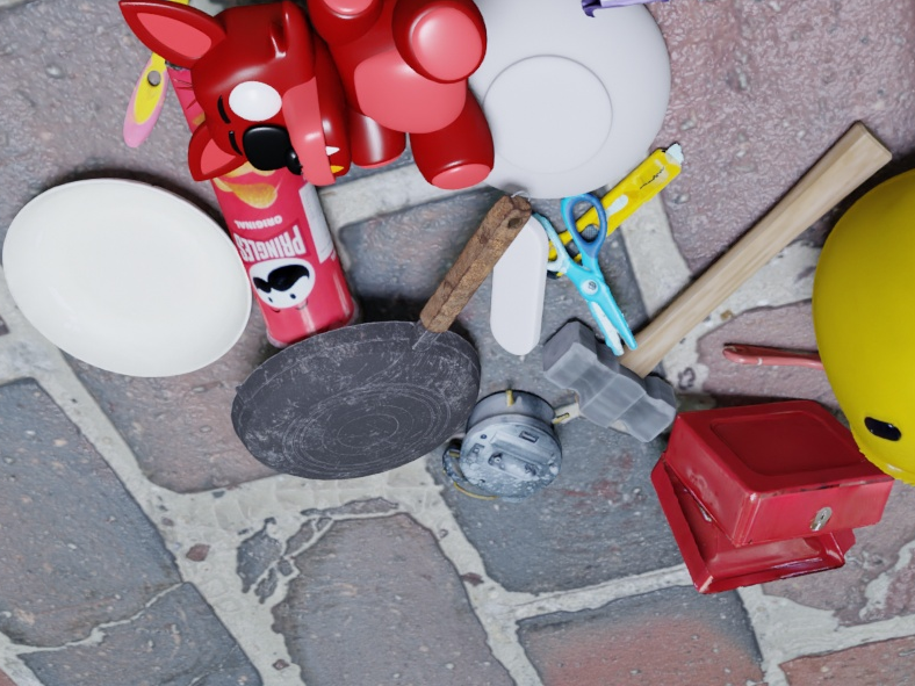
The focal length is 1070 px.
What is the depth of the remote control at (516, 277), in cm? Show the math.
Opposite edges: (531, 215), (517, 356)
True size across the line of sight ≈ 11.2 cm
Apparent size = sqrt((531 - 517)^2 + (356 - 215)^2) = 142 px
Depth = focal length * true size / apparent size = 1070 * 11.2 / 142 = 84.4 cm
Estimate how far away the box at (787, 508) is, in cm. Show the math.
Opposite edges: (651, 480), (893, 480)
True size across the line of sight ≈ 20.1 cm
Apparent size = 893 - 651 = 242 px
Depth = focal length * true size / apparent size = 1070 * 20.1 / 242 = 88.9 cm
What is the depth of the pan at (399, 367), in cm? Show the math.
Opposite edges: (231, 418), (532, 211)
True size across the line of sight ≈ 28.1 cm
Apparent size = sqrt((532 - 231)^2 + (418 - 211)^2) = 365 px
Depth = focal length * true size / apparent size = 1070 * 28.1 / 365 = 82.4 cm
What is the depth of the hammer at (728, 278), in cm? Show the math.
Opposite edges: (558, 423), (875, 137)
True size across the line of sight ≈ 33.9 cm
Apparent size = sqrt((875 - 558)^2 + (423 - 137)^2) = 427 px
Depth = focal length * true size / apparent size = 1070 * 33.9 / 427 = 84.9 cm
